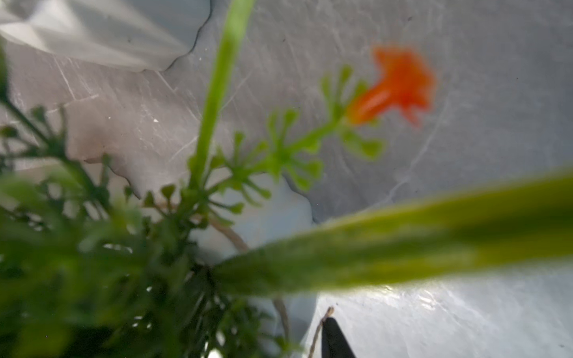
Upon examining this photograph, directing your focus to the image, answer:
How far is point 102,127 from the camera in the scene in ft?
0.599

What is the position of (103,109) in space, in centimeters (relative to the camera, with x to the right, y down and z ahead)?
(-12.2, -4.3, 17.9)

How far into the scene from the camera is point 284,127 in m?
0.145

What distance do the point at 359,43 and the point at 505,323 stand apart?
15.0 centimetres

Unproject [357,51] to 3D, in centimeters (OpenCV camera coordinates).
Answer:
(3.5, -5.8, 12.9)

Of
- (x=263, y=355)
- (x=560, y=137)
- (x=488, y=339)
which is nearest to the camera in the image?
(x=263, y=355)

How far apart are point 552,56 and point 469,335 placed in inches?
5.04

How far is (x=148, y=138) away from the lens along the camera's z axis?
0.569 feet

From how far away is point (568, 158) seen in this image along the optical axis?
0.370 ft

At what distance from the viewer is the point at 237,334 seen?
79 mm

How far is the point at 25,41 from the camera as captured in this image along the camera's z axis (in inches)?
4.22

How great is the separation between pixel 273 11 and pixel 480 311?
179 mm

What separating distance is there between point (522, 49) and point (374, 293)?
0.128 metres

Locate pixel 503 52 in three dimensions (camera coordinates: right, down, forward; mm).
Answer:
(93, -51, 113)

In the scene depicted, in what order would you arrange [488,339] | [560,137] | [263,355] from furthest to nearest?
[488,339] > [560,137] > [263,355]

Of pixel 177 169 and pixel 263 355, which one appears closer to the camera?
pixel 263 355

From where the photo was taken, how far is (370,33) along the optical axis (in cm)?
12.6

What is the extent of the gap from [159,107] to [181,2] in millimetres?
61

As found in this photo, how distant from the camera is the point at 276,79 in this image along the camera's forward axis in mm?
143

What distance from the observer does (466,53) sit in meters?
0.117

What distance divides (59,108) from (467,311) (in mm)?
279
